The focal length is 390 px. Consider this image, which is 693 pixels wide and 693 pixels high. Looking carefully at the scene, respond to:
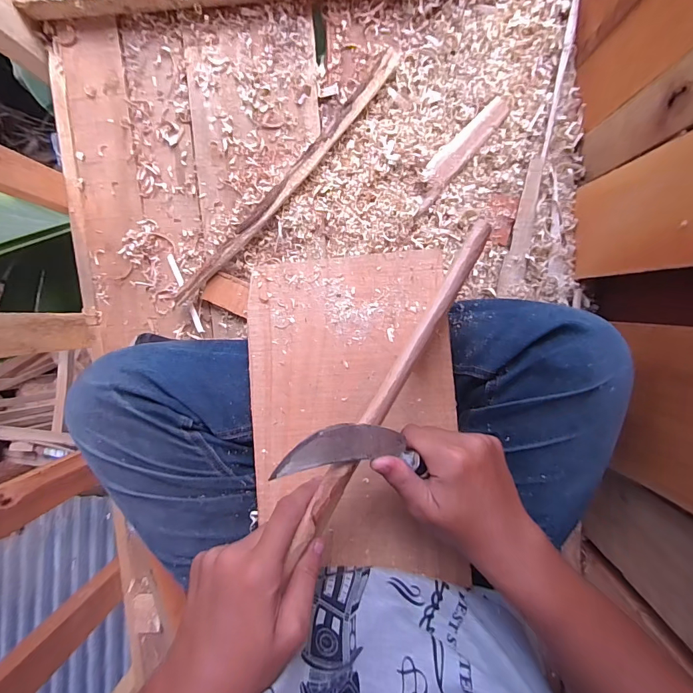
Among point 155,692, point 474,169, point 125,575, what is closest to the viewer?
point 155,692

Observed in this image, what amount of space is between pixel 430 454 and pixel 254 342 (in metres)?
0.21

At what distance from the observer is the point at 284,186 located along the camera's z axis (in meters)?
0.52

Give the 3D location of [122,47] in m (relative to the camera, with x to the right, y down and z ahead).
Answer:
(-0.304, -0.406, 0.523)

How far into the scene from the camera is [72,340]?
21.52 inches

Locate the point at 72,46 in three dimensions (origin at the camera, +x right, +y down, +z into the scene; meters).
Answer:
(-0.371, -0.406, 0.522)

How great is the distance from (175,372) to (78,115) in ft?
1.42

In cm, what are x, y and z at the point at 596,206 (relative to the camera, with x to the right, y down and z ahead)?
(29.5, -16.5, 45.5)

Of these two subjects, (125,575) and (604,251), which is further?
(125,575)

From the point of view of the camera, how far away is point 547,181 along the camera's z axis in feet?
1.65

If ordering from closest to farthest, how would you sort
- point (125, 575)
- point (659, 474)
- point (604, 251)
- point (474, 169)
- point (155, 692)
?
point (155, 692) < point (659, 474) < point (604, 251) < point (474, 169) < point (125, 575)

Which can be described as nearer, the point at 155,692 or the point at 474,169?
the point at 155,692

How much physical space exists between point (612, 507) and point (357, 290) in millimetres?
407

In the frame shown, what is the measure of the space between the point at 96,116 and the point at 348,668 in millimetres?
701

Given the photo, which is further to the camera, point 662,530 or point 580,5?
point 580,5

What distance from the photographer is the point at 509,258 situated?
20.16 inches

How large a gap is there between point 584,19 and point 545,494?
21.87 inches

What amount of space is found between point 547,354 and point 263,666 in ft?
1.05

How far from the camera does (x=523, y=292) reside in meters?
0.51

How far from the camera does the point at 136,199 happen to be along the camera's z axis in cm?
55.1

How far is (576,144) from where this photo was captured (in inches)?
19.50

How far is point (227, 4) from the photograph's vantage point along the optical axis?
50.0cm

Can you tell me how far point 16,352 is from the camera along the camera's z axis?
1.536 feet
